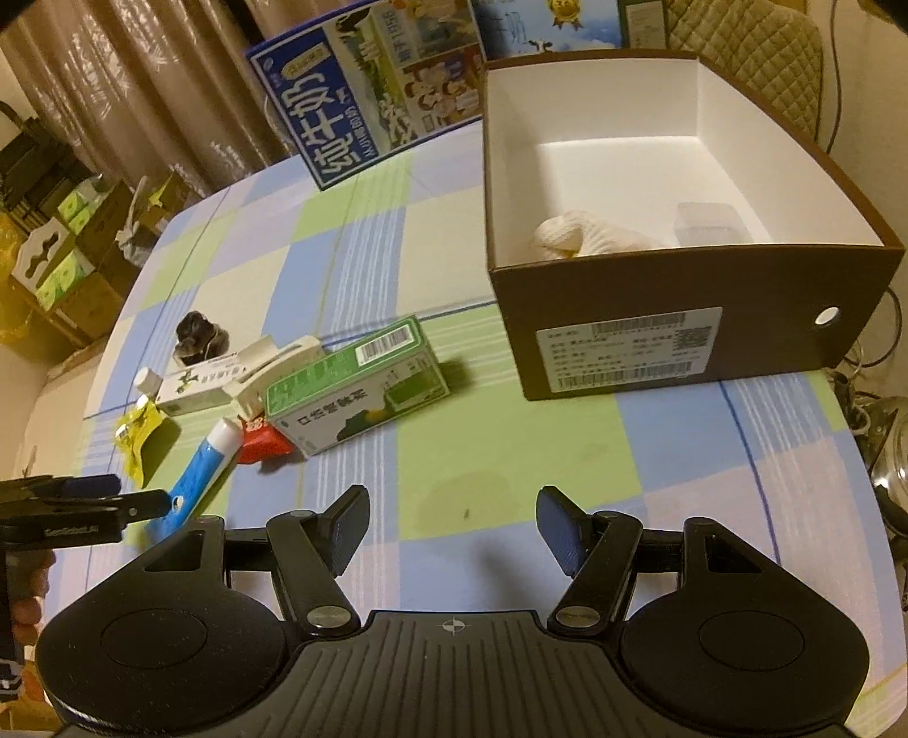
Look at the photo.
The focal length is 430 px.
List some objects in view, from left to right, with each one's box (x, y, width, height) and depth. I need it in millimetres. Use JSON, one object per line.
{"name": "yellow candy wrapper", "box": [114, 395, 51, 92], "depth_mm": 347}
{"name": "white bottle cap", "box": [133, 367, 29, 31], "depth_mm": 357}
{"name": "brown open box", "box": [137, 172, 59, 62], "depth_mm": 946}
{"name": "blue tube", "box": [145, 418, 97, 127], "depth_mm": 300}
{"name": "white small box", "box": [156, 353, 89, 63], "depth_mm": 345}
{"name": "white bottle cap", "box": [206, 418, 37, 44], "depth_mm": 304}
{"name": "red snack packet", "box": [237, 416, 58, 48], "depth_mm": 290}
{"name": "blue milk carton box", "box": [247, 0, 236, 189], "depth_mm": 410}
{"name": "green medicine box", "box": [266, 316, 183, 139], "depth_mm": 260}
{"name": "brown open box", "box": [484, 50, 420, 350], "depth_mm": 406}
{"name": "white knit glove", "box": [531, 211, 132, 49], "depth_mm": 273}
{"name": "clear plastic container", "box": [674, 202, 79, 44], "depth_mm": 305}

